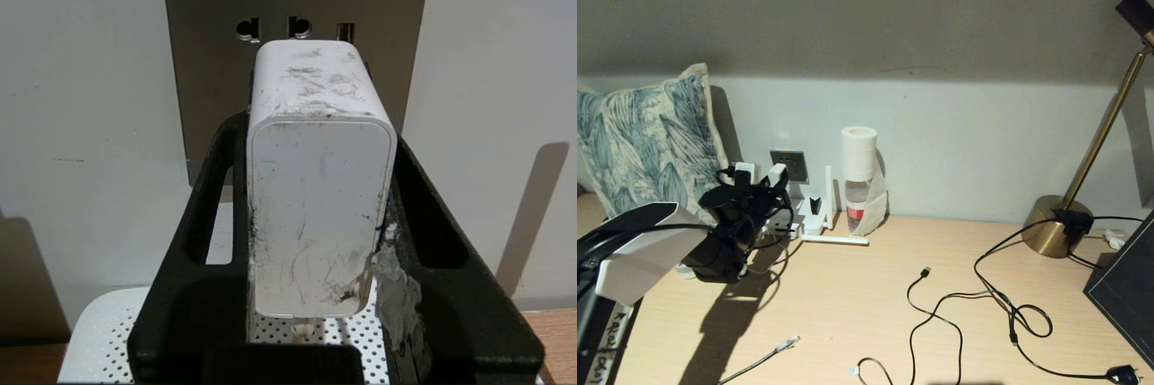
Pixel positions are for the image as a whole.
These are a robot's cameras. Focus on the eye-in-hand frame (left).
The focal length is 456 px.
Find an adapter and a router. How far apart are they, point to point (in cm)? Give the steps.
Adapter: pixel (317, 185), depth ≈ 9.5 cm
Router: pixel (100, 340), depth ≈ 20.8 cm
Gap in the image plane ≈ 11.9 cm
Depth gap = 20.8 - 9.5 = 11.3 cm
Total distance = √(gap in the image plane² + depth gap²) = √(11.9² + 11.3²) = 16.4 cm
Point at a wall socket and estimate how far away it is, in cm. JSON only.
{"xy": [211, 31], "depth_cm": 15.6}
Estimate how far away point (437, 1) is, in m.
0.165
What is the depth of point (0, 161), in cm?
18.8
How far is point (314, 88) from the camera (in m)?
0.099
